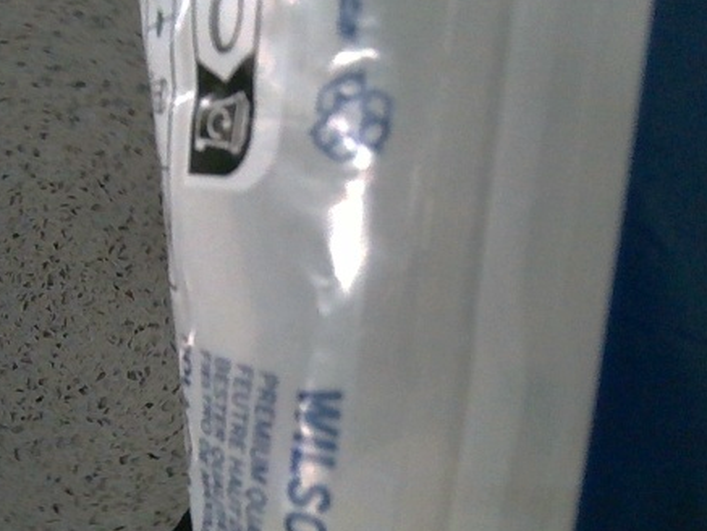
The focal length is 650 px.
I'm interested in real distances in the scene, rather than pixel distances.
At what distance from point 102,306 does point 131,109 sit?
0.184 feet

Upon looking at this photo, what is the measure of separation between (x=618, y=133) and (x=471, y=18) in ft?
0.046

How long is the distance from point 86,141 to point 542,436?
0.528 feet

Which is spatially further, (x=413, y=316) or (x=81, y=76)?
(x=81, y=76)

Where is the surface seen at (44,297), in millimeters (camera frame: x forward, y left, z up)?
(169, 84, -9)

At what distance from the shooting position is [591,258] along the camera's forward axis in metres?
0.051

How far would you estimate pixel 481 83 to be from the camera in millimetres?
49

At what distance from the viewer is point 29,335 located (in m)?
0.167

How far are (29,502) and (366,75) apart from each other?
160 mm

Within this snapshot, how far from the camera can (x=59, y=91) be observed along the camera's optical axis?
178 millimetres

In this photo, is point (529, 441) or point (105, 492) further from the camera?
point (105, 492)

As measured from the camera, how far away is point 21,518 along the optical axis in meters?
0.161

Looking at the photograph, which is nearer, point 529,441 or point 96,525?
point 529,441

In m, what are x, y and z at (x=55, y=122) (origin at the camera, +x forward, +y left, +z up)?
(0.177, 0.084, 0.041)

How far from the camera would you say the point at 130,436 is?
16.5 cm

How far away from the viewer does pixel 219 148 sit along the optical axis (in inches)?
2.31

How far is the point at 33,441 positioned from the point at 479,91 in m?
0.160

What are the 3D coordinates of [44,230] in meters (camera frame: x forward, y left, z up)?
(0.172, 0.085, 0.010)

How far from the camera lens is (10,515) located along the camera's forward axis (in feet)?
0.527

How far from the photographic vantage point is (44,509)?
161mm
